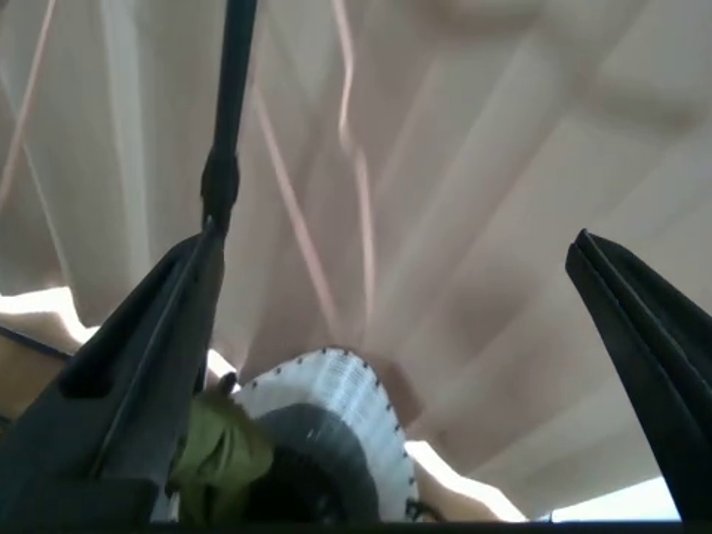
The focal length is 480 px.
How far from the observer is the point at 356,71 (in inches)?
20.31

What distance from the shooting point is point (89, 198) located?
77.2 cm

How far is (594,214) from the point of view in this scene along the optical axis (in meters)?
0.59

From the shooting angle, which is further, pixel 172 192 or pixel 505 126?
pixel 172 192

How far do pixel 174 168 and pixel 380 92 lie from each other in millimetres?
343

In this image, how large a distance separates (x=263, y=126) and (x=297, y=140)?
0.04 metres

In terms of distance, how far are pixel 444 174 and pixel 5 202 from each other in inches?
29.28

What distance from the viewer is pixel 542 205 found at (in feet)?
1.99

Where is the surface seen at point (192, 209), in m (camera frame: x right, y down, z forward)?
(-0.260, -0.090, 0.768)

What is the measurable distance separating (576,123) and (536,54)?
0.09 metres

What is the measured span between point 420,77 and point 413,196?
170 mm

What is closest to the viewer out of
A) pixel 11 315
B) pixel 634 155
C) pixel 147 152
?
pixel 634 155

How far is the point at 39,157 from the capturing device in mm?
742

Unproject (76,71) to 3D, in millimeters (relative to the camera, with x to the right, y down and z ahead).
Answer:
(-335, -233, 575)

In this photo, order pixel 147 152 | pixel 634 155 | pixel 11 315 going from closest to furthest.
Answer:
pixel 634 155 → pixel 147 152 → pixel 11 315

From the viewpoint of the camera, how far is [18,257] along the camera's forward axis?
0.97 meters

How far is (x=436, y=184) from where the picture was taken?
0.61 m

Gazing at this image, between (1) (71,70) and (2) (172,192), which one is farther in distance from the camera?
(2) (172,192)

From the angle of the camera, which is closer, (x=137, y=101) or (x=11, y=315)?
(x=137, y=101)

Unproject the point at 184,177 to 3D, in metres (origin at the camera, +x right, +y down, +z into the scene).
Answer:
(-0.252, -0.132, 0.712)

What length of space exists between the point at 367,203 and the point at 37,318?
821mm

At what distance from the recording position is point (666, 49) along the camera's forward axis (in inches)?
17.16

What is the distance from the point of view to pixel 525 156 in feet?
1.82
